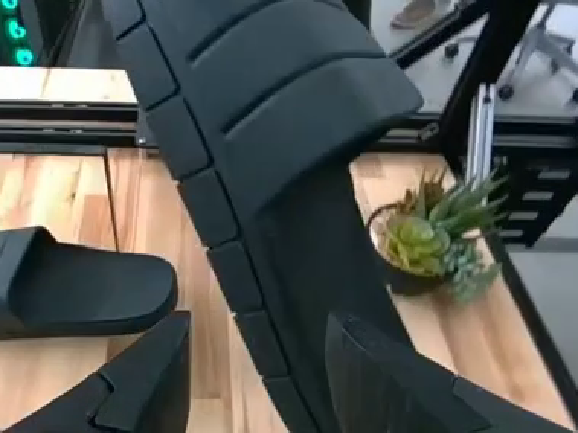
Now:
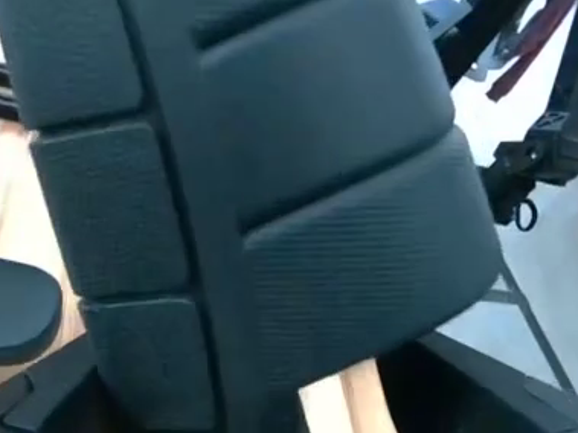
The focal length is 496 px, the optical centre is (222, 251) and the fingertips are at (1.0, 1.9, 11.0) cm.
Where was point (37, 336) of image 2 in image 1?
[159, 307]
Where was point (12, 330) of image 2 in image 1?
[141, 303]
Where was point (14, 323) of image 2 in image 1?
[142, 298]
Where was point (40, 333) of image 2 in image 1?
[161, 304]
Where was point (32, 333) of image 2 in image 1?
[156, 304]
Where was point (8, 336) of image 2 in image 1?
[138, 308]
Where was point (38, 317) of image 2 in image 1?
[160, 292]
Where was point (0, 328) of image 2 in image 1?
[133, 303]
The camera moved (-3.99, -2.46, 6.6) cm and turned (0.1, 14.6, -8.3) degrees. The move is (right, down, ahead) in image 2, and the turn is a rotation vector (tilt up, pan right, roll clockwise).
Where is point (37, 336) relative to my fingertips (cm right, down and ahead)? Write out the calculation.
Match in image 1: (159, 307)
Lens distortion: small
Without the rotation = (159, 307) rotated by (-0.1, -14.6, 8.3) degrees = (15, 292)
Parallax in y = 292 - 336 = -44 px
Pixels from centre = 292 - 251 = 41 px
Depth = (focal length × move down - pixels from centre × move ahead) / parallax = (496 × (-2.46) - 41 × 6.6) / (-44) = (-1220.16 - 270.6) / (-44) = -1490.76 / (-44) = 33.9 cm
Right of the camera = (x - centre x) × depth / focal length = (37 - 222) × 33.9 / 496 = -12.6 cm
Down from the camera = (y - centre y) × depth / focal length = (336 - 251) × 33.9 / 496 = 5.8 cm
From the fingertips = (right, down, depth) - fingertips = (-12.6, 5.8, 33.9) - (1.0, 1.9, 11.0) = (-13.6, 3.9, 22.9) cm
Between the fingers? no
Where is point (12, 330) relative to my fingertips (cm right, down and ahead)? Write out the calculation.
Match in image 1: (141, 303)
Lens distortion: small
Without the rotation = (141, 303) rotated by (-0.1, -14.6, 8.3) degrees = (-5, 285)
Parallax in y = 285 - 330 = -45 px
Pixels from centre = 285 - 251 = 34 px
Depth = (focal length × move down - pixels from centre × move ahead) / parallax = (496 × (-2.46) - 34 × 6.6) / (-45) = (-1220.16 - 224.4) / (-45) = -1444.56 / (-45) = 32.1 cm
Right of the camera = (x - centre x) × depth / focal length = (12 - 222) × 32.1 / 496 = -13.6 cm
Down from the camera = (y - centre y) × depth / focal length = (330 - 251) × 32.1 / 496 = 5.1 cm
From the fingertips = (right, down, depth) - fingertips = (-13.6, 5.1, 32.1) - (1.0, 1.9, 11.0) = (-14.6, 3.2, 21.1) cm
Between the fingers? no
